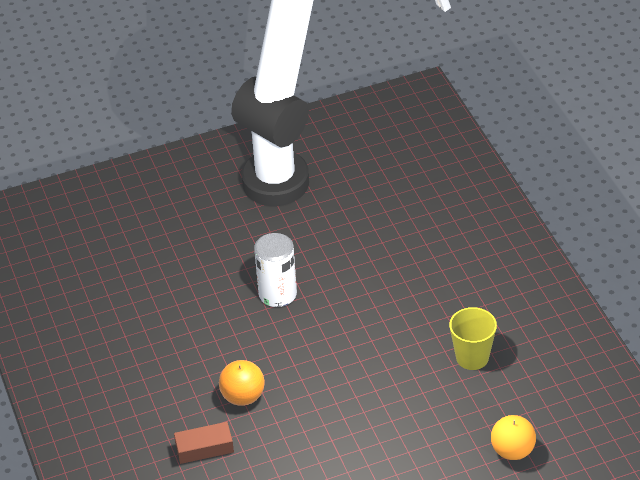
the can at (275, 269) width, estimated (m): 0.07
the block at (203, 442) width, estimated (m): 0.05
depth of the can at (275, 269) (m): 3.24
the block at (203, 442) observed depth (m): 3.07
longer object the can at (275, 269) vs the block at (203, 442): can
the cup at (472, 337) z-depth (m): 3.21
